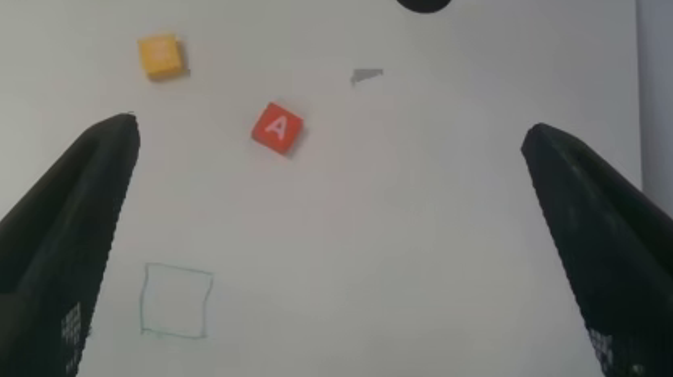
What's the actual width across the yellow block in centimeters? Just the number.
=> 3.0
